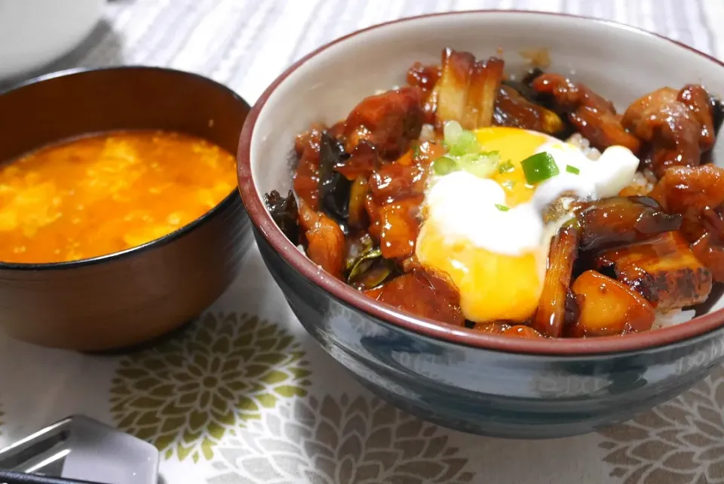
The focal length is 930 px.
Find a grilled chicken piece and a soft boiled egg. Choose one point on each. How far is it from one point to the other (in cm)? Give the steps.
Grilled chicken piece: pixel (587, 112), depth ≈ 27.1 cm
Soft boiled egg: pixel (506, 214), depth ≈ 23.6 cm
Difference across the image ≈ 4.2 cm
Depth difference = 27.1 - 23.6 = 3.5 cm
Straight-line distance = sqrt(difference across the image^2 + depth difference^2) = sqrt(4.2^2 + 3.5^2) = 5.5 cm
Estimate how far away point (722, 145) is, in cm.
26.5
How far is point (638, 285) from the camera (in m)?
0.22
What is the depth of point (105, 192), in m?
0.30
